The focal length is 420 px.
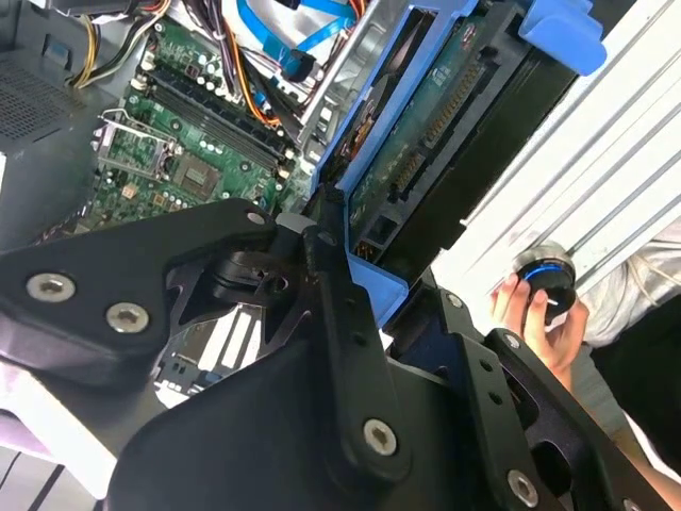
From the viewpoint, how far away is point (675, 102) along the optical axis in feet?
1.241

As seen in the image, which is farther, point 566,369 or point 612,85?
point 566,369

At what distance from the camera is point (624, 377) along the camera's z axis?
2.496ft

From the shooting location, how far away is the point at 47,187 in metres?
0.358

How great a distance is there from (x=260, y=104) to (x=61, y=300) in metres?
0.314

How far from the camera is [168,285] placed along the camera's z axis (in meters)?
0.090

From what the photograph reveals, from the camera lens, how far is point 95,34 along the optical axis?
343mm

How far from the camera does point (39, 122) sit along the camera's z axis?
31.9 centimetres

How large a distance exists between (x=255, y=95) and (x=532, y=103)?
0.285m

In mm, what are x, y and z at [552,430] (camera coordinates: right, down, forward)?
(50, 41, 97)

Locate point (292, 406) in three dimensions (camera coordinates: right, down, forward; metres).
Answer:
(-0.008, 0.025, 0.070)

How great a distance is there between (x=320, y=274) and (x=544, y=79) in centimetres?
7.0

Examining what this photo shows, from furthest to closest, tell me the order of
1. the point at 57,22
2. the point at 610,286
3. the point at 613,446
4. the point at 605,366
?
1. the point at 605,366
2. the point at 610,286
3. the point at 57,22
4. the point at 613,446

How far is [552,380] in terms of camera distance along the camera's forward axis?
105 mm

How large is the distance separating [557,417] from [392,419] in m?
0.053

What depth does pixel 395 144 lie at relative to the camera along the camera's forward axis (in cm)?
12.9

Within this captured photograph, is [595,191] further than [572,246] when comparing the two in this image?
No
